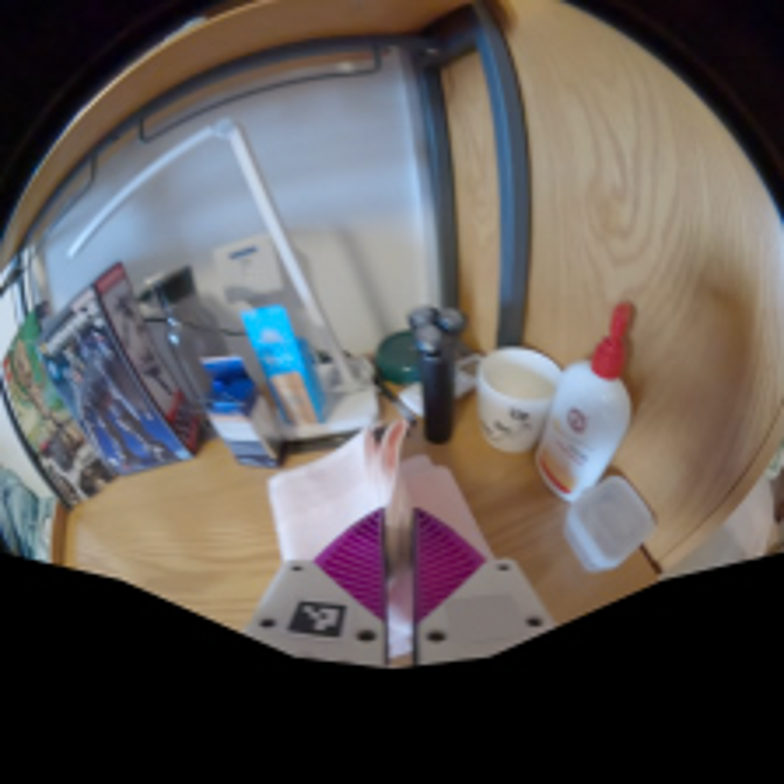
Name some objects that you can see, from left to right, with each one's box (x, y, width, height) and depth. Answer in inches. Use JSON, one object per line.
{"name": "white desk lamp", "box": [66, 119, 312, 322], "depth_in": 16.4}
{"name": "clear plastic bottle", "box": [140, 266, 88, 140], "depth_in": 11.8}
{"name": "blue toothpaste box", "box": [242, 304, 84, 123], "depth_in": 12.8}
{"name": "green round container", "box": [374, 329, 46, 56], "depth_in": 18.0}
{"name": "white cup", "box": [476, 346, 84, 106], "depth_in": 13.3}
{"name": "white bottle with red pump", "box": [536, 304, 98, 196], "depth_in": 8.3}
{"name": "clear plastic container", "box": [564, 476, 90, 94], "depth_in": 8.3}

